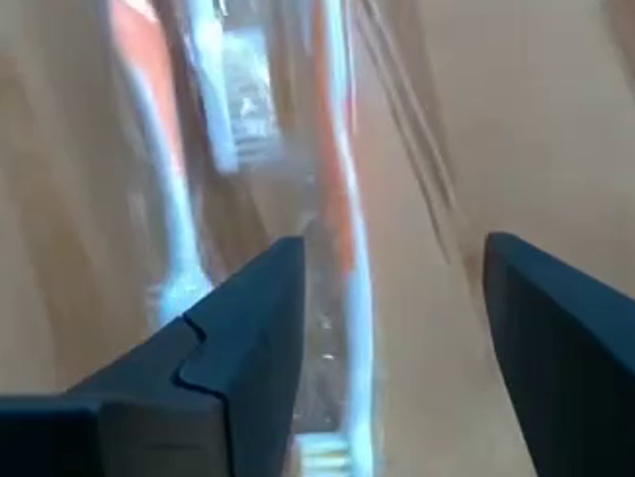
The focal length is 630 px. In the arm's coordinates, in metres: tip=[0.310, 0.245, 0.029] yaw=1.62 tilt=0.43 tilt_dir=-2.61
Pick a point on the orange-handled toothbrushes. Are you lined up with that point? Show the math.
Orange-handled toothbrushes: at (331, 169)
Where the gripper would land: (423, 233)
Offset right in the picture ≈ -0.021 m
Offset up in the picture ≈ 0.015 m
Picture right, in the arm's axes = (cos(yaw), sin(yaw)) = (cos(1.62), sin(1.62)) = (-0.049, 0.999)
Picture up, in the arm's axes = (-sin(yaw), cos(yaw)) = (-0.999, -0.049)
Move = offset right × picture right + offset up × picture up = -0.021 × (-0.049, 0.999) + 0.015 × (-0.999, -0.049) = (-0.014, -0.022) m
Target = tip + move = (0.310, 0.245) + (-0.014, -0.022) = (0.296, 0.223) m
Distance to move = √((-0.014)² + (-0.022)²) = 0.026 m
Lined up (within 0.02 m)? 0.026 ≥ 0.02, so no
